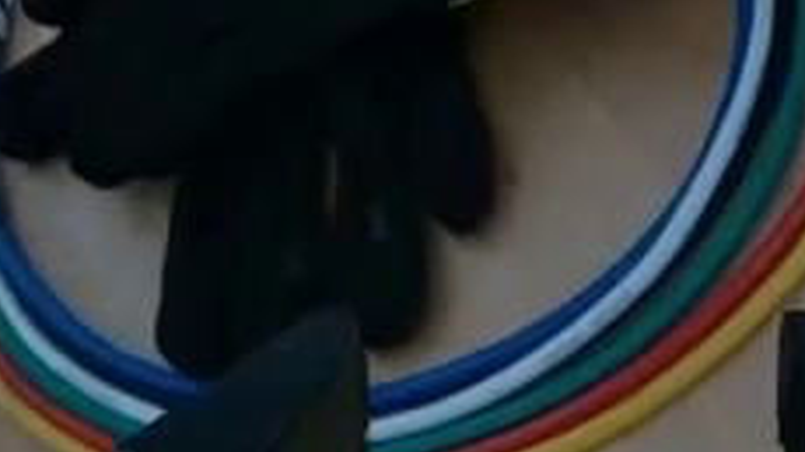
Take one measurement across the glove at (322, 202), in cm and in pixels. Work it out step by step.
Real span ~ 7.9 cm
Edge pixels: (170, 242), (491, 159)
Span in the image = sqrt((491 - 170)**2 + (242 - 159)**2) = 332 px
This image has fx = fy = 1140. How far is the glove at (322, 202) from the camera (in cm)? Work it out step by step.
Depth = focal length * real span / span in the image = 1140 * 7.9 / 332 = 27.1 cm
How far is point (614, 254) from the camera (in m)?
0.245
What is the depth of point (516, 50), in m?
0.288
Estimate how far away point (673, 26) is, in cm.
27.6
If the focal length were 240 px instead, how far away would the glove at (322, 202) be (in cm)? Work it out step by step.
Depth = focal length * real span / span in the image = 240 * 7.9 / 332 = 5.7 cm
